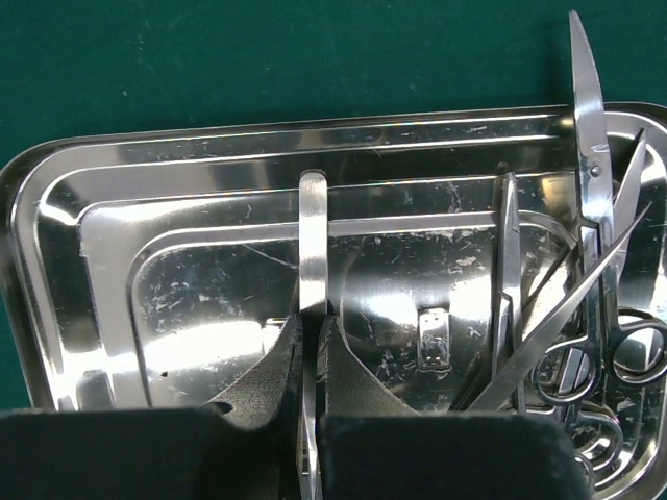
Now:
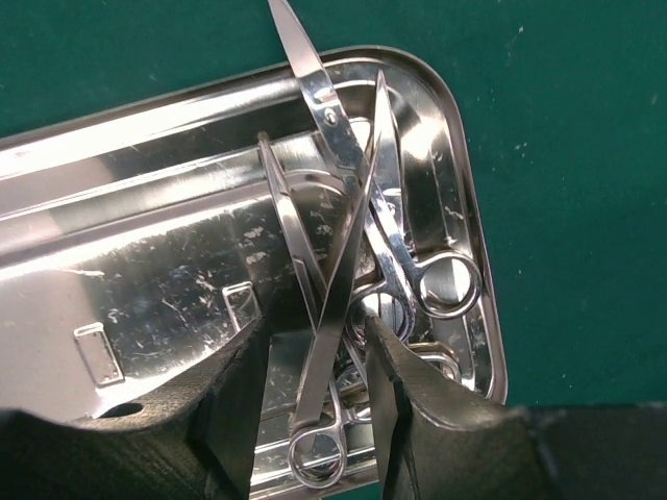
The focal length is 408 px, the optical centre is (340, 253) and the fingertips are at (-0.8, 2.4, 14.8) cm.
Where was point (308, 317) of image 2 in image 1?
[492, 354]
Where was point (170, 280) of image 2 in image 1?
[370, 290]
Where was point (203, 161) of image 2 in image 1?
[436, 180]
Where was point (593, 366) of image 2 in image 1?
out of view
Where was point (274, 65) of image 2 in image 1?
[549, 104]
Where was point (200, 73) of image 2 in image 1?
[460, 94]
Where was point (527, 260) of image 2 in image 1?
out of view
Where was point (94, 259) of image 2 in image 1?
[301, 254]
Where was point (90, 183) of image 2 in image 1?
[320, 180]
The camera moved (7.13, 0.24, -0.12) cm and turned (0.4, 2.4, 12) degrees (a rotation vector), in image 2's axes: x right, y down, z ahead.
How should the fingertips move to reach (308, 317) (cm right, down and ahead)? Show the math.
In image 1: (492, 354)
Lens distortion: small
Without the rotation = (492, 354) rotated by (-0.4, -2.4, -12) degrees = (491, 324)
Disparity in x = 491 - 308 = 183 px
Pixels from centre = 491 - 340 = 151 px
Depth = (focal length * move right - pixels from centre * move ahead) / disparity = (408 * 7.13 - 151 * (-0.12)) / 183 = (2909.04 - (-18.12)) / 183 = 2927.16 / 183 = 16.0 cm
Right of the camera = (x - centre x) * depth / focal length = (308 - 340) * 16.0 / 408 = -1.3 cm
Down from the camera = (y - centre y) * depth / focal length = (317 - 253) * 16.0 / 408 = 2.5 cm
Offset = (right, down, depth) - fingertips = (-1.3, 2.5, 16.0) - (-0.8, 2.4, 14.8) = (-0.5, 0.1, 1.2) cm
Between the fingers? maybe
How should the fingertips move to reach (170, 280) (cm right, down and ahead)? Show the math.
In image 1: (370, 290)
Lens distortion: small
Without the rotation = (370, 290) rotated by (-0.4, -2.4, -12) degrees = (360, 288)
Disparity in x = 360 - 170 = 190 px
Pixels from centre = 360 - 340 = 20 px
Depth = (focal length * move right - pixels from centre * move ahead) / disparity = (408 * 7.13 - 20 * (-0.12)) / 190 = (2909.04 - (-2.4)) / 190 = 2911.44 / 190 = 15.3 cm
Right of the camera = (x - centre x) * depth / focal length = (170 - 340) * 15.3 / 408 = -6.4 cm
Down from the camera = (y - centre y) * depth / focal length = (280 - 253) * 15.3 / 408 = 1.0 cm
Offset = (right, down, depth) - fingertips = (-6.4, 1.0, 15.3) - (-0.8, 2.4, 14.8) = (-5.6, -1.4, 0.5) cm
Between the fingers? no
